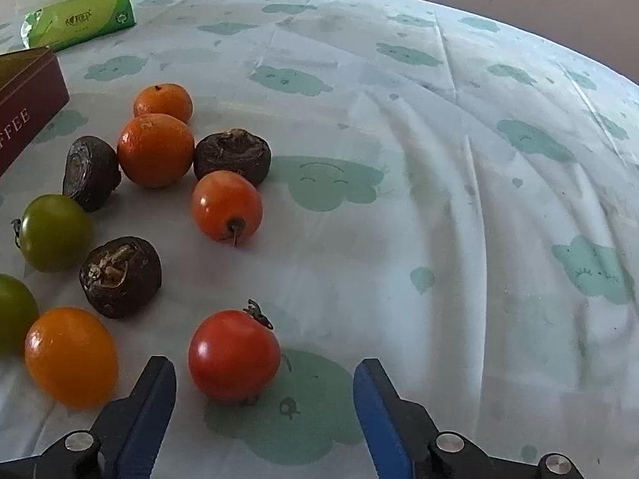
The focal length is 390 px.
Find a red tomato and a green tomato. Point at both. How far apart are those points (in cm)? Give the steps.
Red tomato: at (234, 356), depth ≈ 12.2 cm
Green tomato: at (54, 230), depth ≈ 15.5 cm
Gap in the image plane ≈ 9.4 cm
Depth gap = 15.5 − 12.2 = 3.3 cm
Straight-line distance = √(gap in the image plane² + depth gap²) = √(9.4² + 3.3²) = 10.0 cm
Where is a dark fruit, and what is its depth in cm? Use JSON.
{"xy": [121, 272], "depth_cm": 15.0}
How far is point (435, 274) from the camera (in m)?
0.168
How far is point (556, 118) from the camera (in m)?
0.263
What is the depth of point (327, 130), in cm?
23.6
